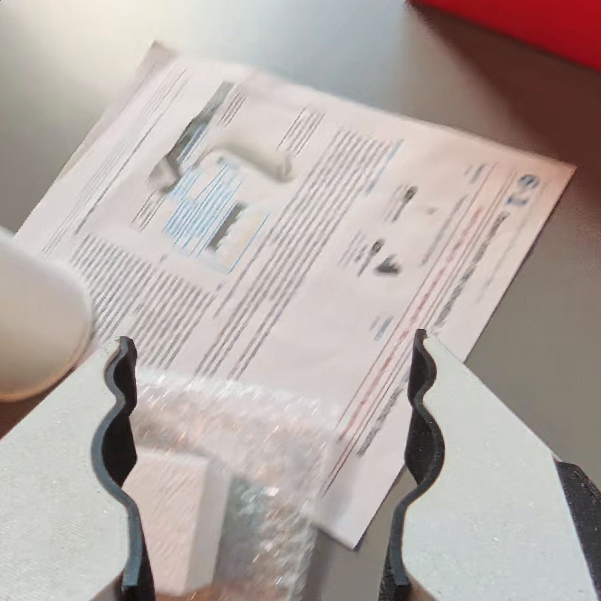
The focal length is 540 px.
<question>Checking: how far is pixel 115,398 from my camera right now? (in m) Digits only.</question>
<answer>0.102</answer>
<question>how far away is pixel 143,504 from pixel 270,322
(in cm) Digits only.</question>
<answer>12.0</answer>
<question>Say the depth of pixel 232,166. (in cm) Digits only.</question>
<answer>33.3</answer>
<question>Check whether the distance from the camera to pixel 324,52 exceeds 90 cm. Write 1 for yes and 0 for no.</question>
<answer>0</answer>
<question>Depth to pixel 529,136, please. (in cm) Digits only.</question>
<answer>30.1</answer>
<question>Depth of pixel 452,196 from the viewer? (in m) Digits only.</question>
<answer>0.294</answer>
